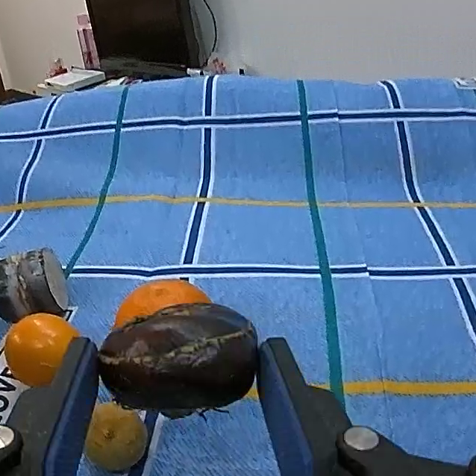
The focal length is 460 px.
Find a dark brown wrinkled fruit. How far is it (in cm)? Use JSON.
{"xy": [179, 366], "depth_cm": 10.5}
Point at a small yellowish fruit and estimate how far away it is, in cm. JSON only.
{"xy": [115, 436], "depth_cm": 15.6}
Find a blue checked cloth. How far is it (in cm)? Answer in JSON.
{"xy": [392, 314], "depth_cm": 20.3}
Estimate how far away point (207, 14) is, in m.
1.724
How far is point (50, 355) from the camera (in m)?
0.189
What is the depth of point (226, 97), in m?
0.367
